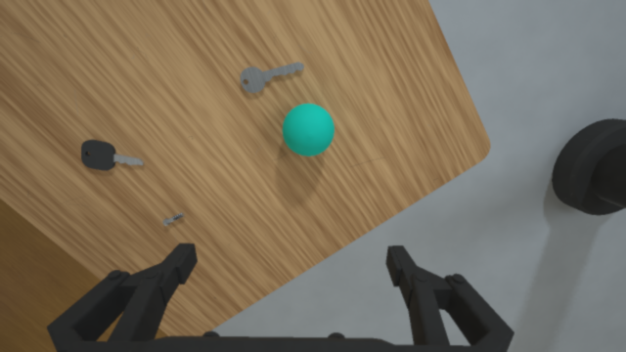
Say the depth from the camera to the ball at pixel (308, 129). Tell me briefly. That's 196mm.
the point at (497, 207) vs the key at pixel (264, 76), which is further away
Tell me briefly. Farther: the point at (497, 207)
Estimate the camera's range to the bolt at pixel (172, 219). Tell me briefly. Roughly 245mm from the viewpoint.
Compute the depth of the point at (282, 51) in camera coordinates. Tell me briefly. Estimated at 215mm.
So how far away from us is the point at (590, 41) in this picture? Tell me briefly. 235mm.
